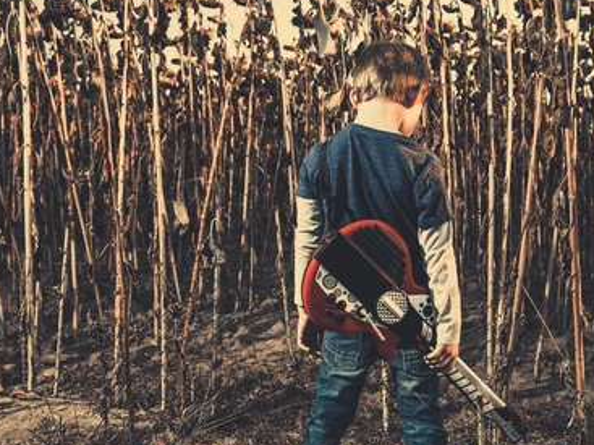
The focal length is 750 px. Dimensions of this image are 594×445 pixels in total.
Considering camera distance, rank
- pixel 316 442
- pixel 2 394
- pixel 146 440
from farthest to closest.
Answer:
pixel 2 394 > pixel 146 440 > pixel 316 442

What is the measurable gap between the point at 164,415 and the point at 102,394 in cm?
32

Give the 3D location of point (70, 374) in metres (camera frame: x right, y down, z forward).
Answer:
(-1.21, 0.82, 4.14)

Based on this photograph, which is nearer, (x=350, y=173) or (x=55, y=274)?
(x=350, y=173)

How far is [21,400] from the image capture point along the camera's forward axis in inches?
150

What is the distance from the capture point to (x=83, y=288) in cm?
552

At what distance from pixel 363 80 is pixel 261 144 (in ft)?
15.3

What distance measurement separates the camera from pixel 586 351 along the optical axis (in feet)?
13.4

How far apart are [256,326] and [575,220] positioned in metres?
3.06

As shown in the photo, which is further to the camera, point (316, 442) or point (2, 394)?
point (2, 394)

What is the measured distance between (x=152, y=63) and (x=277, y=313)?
2.22 meters

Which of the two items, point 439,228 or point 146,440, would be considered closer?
point 439,228

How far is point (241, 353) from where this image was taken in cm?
439

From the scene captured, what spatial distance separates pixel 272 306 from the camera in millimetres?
5098

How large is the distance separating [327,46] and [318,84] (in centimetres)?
313

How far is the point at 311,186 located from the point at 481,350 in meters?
2.31

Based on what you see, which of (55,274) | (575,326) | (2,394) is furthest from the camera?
(55,274)

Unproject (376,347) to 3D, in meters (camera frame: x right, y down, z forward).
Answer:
(0.24, 0.38, 2.28)

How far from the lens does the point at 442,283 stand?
2104 millimetres

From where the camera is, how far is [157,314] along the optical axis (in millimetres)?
3622

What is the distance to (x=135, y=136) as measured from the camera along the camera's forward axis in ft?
12.9

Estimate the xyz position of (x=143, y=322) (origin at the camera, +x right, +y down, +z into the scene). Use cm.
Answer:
(-98, 65, 492)

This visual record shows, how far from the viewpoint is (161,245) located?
10.5 ft
